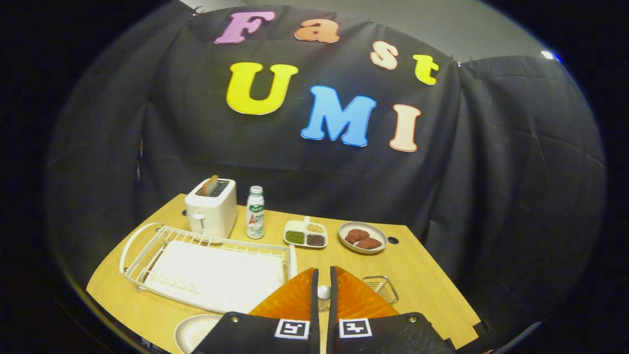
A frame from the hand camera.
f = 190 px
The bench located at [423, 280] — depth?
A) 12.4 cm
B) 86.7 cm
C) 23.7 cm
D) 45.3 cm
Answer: D
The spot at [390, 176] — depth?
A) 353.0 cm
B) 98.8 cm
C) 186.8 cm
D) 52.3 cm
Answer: B
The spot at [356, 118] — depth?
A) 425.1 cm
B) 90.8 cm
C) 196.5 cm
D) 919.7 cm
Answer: B
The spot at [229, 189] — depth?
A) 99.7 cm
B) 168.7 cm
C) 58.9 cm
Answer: C
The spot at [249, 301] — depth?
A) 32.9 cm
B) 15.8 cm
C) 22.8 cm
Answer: A
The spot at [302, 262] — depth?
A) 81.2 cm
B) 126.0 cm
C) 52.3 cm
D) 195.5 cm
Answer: C
